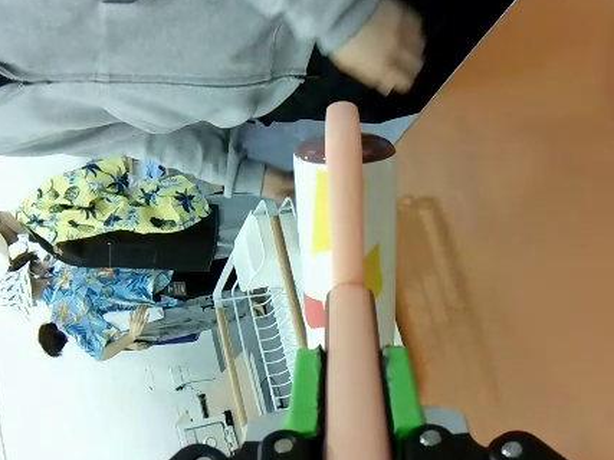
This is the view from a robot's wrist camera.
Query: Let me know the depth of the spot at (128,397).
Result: I'd estimate 530.2 centimetres.
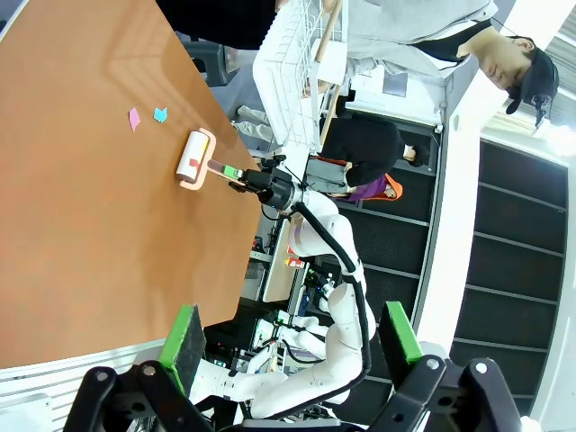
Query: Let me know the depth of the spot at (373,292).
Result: I'd estimate 429.8 centimetres.
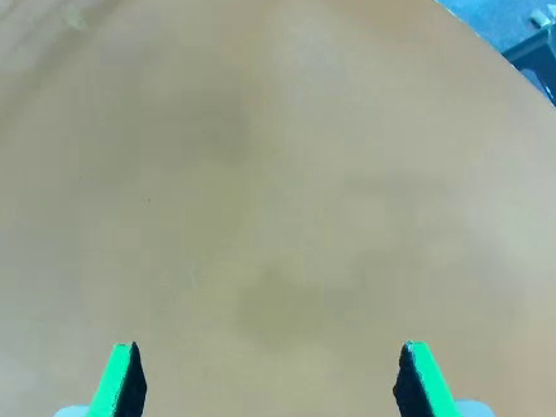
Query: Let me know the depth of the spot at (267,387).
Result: I'd estimate 29.1 centimetres.
